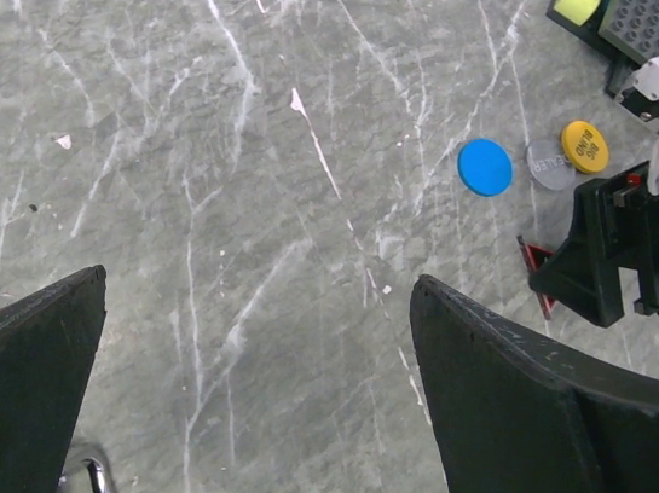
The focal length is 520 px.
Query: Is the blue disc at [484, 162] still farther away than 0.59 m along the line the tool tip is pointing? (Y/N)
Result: N.
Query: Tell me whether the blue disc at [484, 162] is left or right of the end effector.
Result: right
